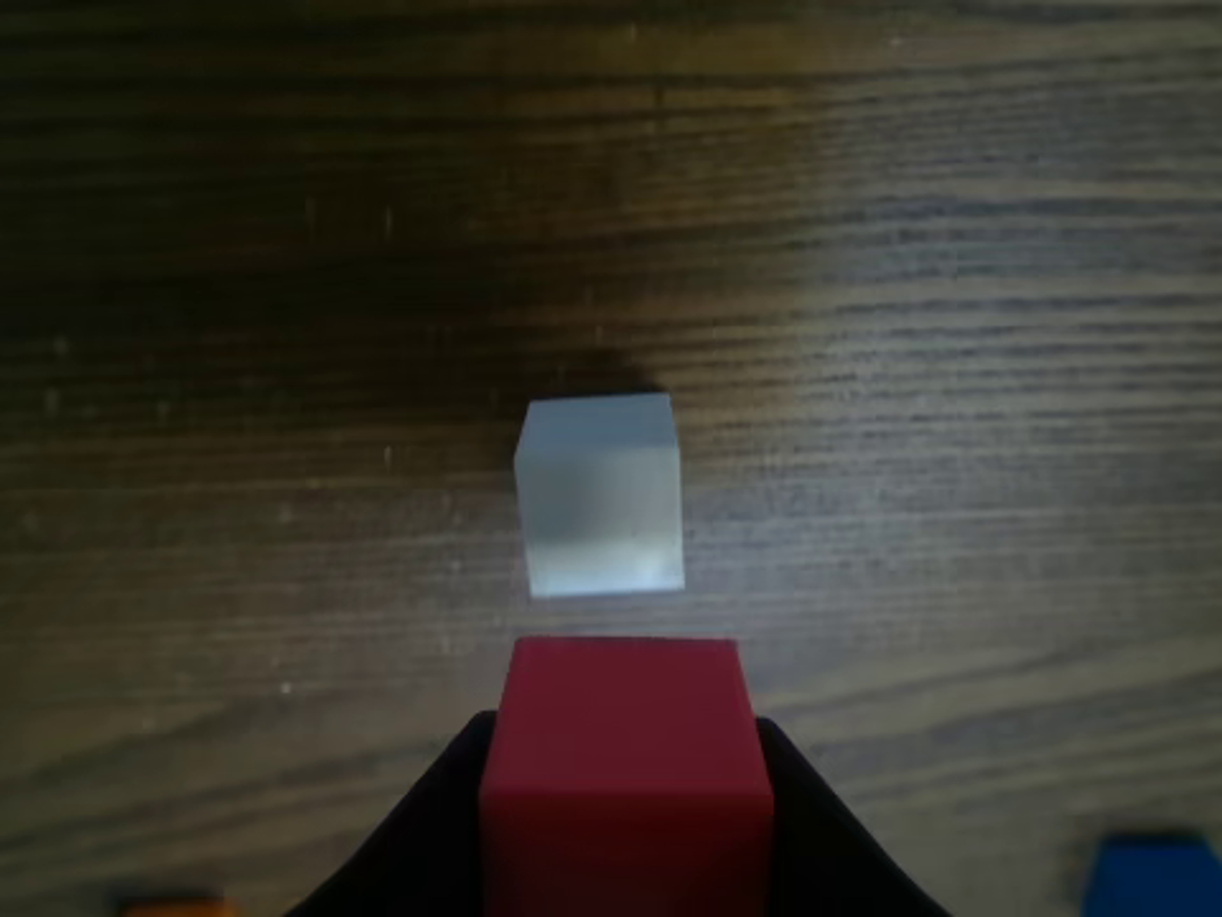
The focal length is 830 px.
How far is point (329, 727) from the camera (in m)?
0.179
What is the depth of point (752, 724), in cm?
8.2
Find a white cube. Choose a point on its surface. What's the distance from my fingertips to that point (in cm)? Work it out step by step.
Where the fingertips would meet: at (617, 764), depth ≈ 9.7 cm
White cube: at (599, 497), depth ≈ 13.0 cm
Ahead = object depth - fingertip depth = 13.0 - 9.7 = 3.3 cm
Right of the fingertips ≈ -0.3 cm
Down from the fingertips ≈ -3.0 cm
Total distance = √(ahead² + right² + down²) = √(3.3² + (-0.3)² + (-3.0)²) = 4.5 cm
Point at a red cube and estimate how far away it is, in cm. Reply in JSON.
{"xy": [630, 755], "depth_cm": 7.7}
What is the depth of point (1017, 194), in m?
0.139
